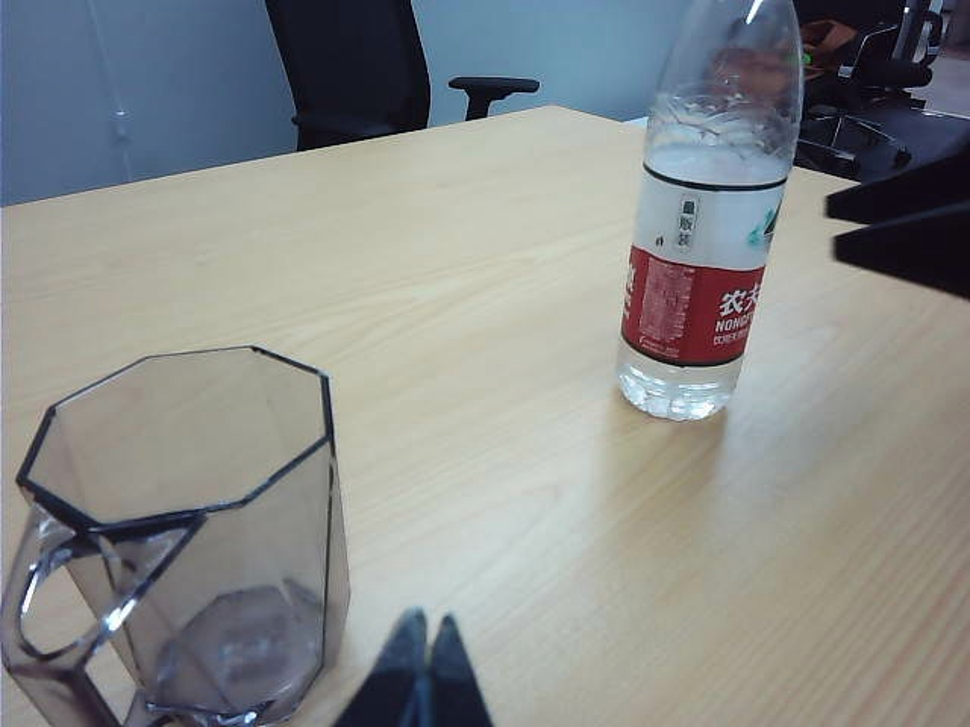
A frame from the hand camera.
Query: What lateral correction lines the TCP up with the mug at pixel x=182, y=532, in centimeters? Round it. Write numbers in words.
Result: six centimetres to the left
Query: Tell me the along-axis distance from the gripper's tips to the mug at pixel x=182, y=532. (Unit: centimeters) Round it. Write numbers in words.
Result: five centimetres
